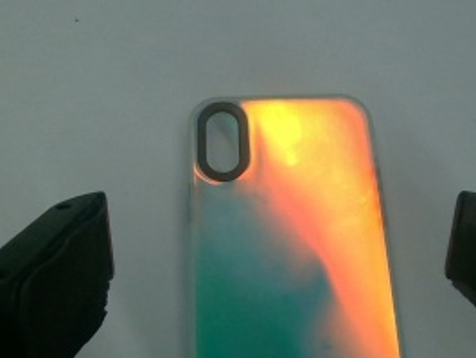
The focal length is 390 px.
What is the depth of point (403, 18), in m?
0.19
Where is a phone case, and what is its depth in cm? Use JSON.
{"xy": [295, 330], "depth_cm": 14.7}
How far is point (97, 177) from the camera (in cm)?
15.9
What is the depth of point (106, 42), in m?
0.18
